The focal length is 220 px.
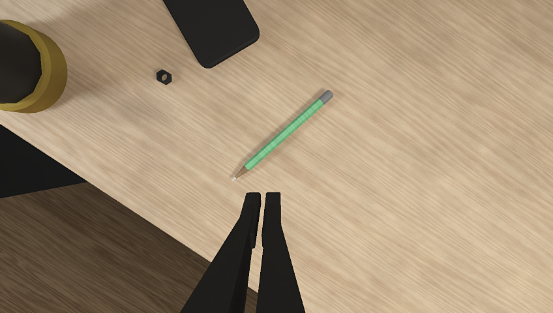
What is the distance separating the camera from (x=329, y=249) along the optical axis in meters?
0.242

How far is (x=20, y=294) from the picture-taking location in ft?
1.342

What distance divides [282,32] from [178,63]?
0.116m

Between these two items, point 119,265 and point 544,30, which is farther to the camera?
point 119,265

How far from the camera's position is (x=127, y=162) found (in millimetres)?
239

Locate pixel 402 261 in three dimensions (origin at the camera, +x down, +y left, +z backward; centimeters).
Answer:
(11.7, -14.0, -24.2)

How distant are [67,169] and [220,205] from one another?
4.616ft

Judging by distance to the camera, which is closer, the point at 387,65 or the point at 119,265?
the point at 387,65

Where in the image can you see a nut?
(160,75)

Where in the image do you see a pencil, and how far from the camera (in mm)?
(285, 133), 227 mm

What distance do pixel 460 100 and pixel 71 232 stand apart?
865 mm

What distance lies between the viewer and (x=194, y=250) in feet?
0.798

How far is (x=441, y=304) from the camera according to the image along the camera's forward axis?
244 mm

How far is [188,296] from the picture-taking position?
0.626 meters

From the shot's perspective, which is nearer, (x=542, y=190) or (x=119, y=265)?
(x=542, y=190)

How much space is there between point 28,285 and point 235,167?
1.766ft

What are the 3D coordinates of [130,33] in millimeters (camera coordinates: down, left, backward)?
(-131, 156, -232)

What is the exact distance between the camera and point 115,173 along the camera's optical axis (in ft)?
0.786

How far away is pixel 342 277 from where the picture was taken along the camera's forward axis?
0.799 feet
